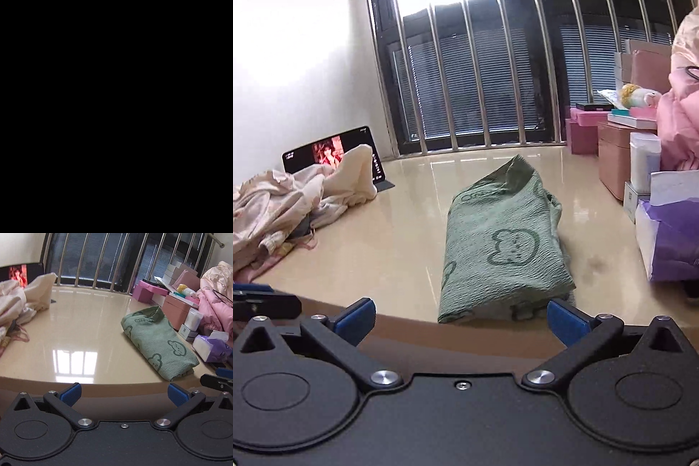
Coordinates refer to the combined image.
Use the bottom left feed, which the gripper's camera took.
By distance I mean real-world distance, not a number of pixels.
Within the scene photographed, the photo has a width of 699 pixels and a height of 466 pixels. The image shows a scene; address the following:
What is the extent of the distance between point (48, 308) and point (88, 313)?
15.5 centimetres

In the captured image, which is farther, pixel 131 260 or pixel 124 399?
pixel 131 260

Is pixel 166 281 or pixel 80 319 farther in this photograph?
pixel 166 281

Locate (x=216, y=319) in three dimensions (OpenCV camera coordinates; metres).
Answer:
(0.376, -0.115, 0.392)

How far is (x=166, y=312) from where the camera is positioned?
59.4cm

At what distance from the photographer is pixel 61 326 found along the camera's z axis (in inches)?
14.12

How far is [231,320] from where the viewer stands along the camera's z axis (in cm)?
33.7

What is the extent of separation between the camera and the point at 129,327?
0.36 metres

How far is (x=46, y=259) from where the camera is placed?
66.9 cm

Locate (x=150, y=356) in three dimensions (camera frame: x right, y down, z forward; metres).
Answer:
(0.077, 0.016, 0.296)

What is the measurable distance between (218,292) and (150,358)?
0.57 m

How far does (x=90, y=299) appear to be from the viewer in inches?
25.18

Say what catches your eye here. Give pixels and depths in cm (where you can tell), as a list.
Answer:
- pink quilt (228, 296): 49.0 cm
- bench (78, 322): 39.6 cm
- window bars (100, 260)

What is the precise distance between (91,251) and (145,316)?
27.55 inches

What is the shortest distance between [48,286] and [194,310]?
0.54 meters

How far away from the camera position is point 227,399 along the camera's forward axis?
61 mm

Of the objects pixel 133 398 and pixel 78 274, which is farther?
pixel 78 274

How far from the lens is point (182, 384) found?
28.6cm
